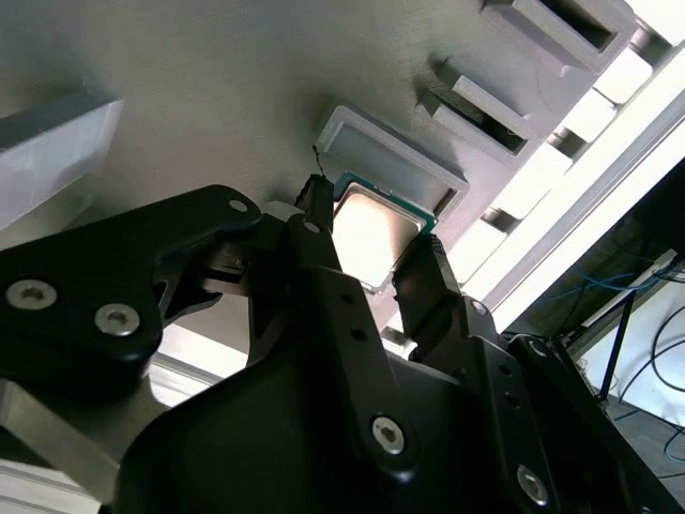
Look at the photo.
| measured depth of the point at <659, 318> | 112.2 centimetres |
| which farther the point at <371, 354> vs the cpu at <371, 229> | The cpu at <371, 229> |
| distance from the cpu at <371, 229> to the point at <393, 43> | 6.3 centimetres |
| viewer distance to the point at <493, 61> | 14.5 centimetres |
